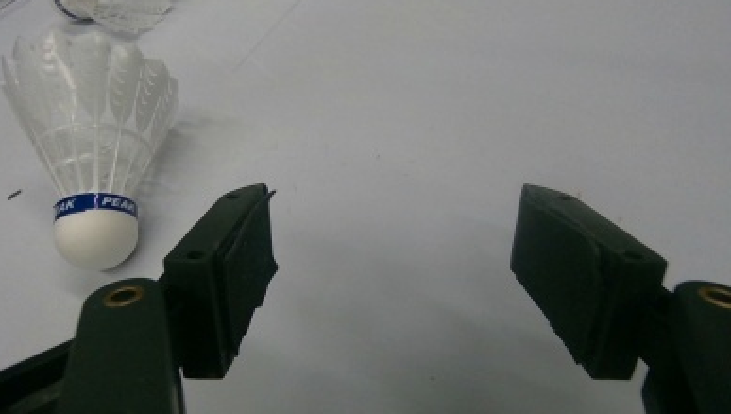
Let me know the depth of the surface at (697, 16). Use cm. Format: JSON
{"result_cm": 19.3}
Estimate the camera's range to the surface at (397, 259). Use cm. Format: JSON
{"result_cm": 13.6}
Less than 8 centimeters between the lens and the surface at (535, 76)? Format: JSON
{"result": false}
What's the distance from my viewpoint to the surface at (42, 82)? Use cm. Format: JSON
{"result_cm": 14.1}
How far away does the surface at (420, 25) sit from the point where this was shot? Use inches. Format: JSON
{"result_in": 8.6}
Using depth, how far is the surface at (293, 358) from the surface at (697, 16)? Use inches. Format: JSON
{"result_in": 9.2}
